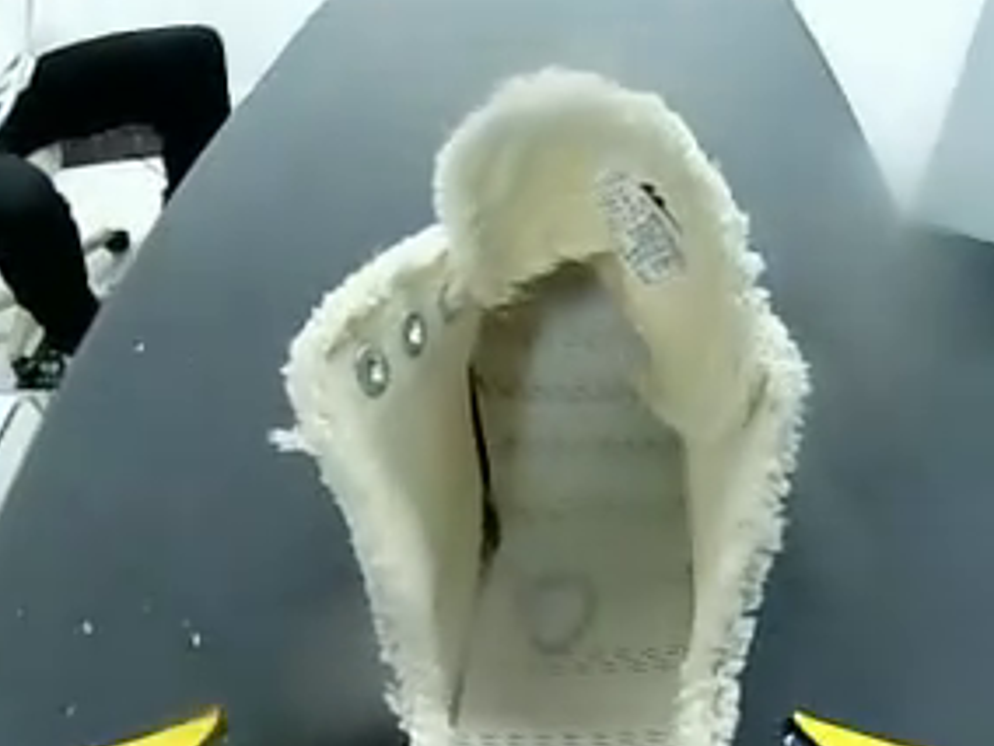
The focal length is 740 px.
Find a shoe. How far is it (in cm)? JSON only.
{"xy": [565, 516], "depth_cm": 22.1}
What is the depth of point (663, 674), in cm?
19.3
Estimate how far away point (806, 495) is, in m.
0.234
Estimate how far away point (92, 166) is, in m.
1.618
